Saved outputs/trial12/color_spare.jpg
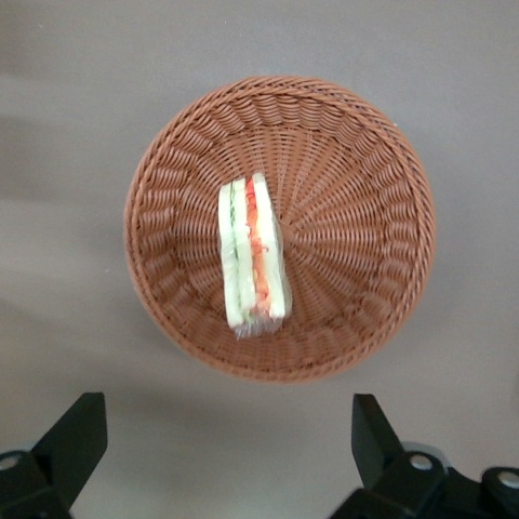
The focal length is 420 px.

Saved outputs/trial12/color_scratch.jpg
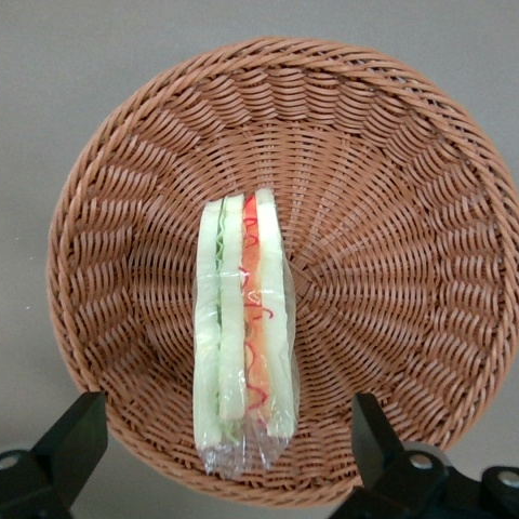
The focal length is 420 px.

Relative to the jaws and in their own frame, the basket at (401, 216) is 4.2 inches to the right, 2.5 inches up and 5.1 inches forward.
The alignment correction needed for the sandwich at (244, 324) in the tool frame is 0.1 inches to the right and 0.5 inches up.
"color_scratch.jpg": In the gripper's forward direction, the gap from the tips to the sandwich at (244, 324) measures 2.1 inches.
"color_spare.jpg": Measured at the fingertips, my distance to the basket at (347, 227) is 11.7 inches.
